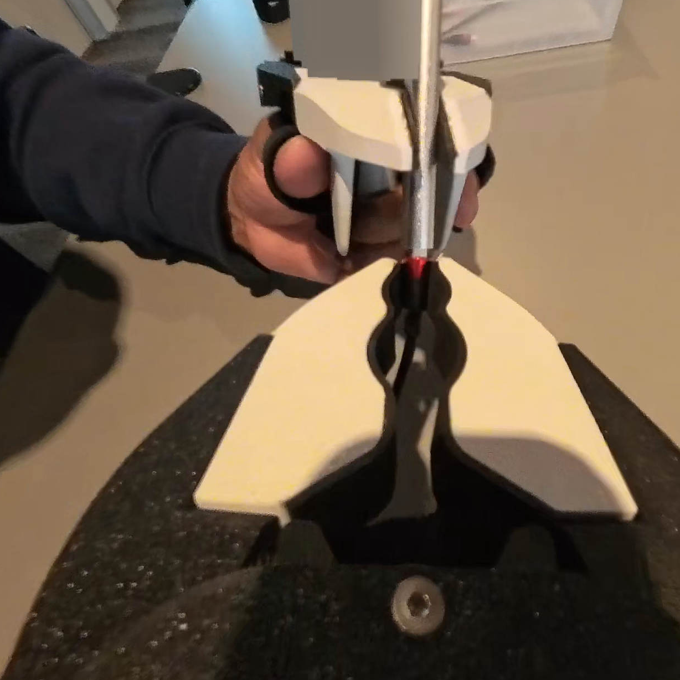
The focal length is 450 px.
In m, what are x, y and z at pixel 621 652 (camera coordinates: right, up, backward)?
(0.030, -0.032, -0.046)

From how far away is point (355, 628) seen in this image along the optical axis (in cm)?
5.2

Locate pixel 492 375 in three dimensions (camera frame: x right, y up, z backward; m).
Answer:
(0.031, -0.006, -0.084)

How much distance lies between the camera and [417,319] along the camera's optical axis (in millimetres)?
150

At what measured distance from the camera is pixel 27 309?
0.365 meters

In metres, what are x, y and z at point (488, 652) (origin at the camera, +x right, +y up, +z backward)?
(0.016, -0.032, -0.048)

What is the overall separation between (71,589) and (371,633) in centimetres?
3.7

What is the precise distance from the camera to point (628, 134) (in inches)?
11.13

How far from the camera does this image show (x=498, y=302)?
103 mm

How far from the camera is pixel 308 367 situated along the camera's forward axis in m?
0.090

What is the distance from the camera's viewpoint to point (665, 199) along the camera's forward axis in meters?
0.247

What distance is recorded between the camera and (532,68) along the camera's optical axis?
0.352m

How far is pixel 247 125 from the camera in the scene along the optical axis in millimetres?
420
